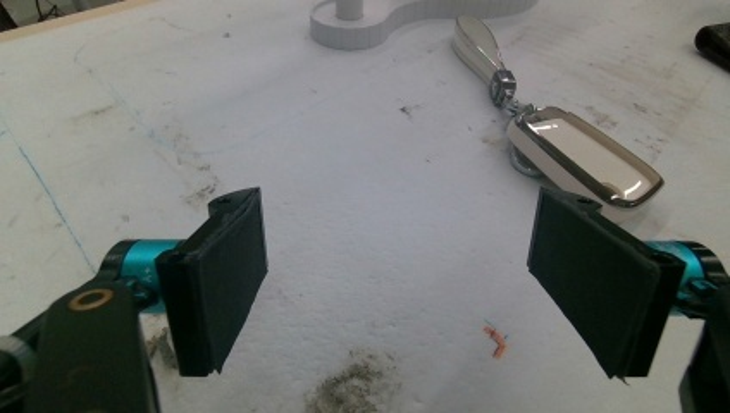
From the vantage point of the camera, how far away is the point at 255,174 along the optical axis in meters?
0.185

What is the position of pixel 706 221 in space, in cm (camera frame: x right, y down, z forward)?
(15.8, 0.7, 17.2)

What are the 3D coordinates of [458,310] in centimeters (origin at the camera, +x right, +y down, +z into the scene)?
(3.5, 3.9, 14.1)

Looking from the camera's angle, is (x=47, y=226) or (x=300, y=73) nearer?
(x=47, y=226)

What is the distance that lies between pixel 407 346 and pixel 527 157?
11.4 cm

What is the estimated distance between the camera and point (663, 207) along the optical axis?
177 millimetres

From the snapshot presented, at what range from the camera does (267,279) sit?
0.148 m

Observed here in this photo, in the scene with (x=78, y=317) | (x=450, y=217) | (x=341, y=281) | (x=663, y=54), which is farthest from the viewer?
(x=663, y=54)

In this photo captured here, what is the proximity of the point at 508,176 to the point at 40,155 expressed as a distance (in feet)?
0.784

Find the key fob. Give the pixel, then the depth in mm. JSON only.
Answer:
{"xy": [582, 155], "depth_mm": 173}

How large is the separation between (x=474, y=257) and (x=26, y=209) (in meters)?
0.200

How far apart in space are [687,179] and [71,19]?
1.432 feet

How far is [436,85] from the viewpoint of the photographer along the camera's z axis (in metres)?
0.239

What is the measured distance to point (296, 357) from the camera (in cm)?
12.8

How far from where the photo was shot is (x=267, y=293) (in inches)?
5.65

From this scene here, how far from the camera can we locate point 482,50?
0.238 metres

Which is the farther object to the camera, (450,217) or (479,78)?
(479,78)

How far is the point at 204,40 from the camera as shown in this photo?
27.2 cm
